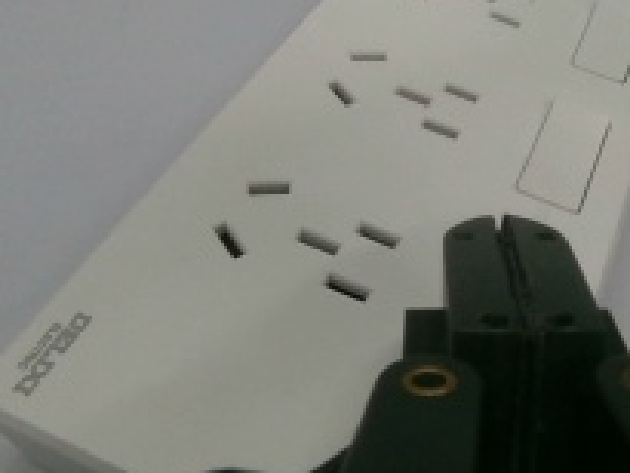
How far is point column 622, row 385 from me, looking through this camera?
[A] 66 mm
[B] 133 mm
A
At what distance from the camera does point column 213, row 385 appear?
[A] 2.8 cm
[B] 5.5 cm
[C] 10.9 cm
C
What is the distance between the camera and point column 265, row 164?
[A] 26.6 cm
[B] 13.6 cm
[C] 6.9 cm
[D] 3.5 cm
B
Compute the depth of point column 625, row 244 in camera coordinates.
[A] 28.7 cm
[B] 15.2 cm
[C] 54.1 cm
B
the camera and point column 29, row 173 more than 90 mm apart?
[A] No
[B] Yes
B
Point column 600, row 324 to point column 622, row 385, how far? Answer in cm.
1.0 cm.
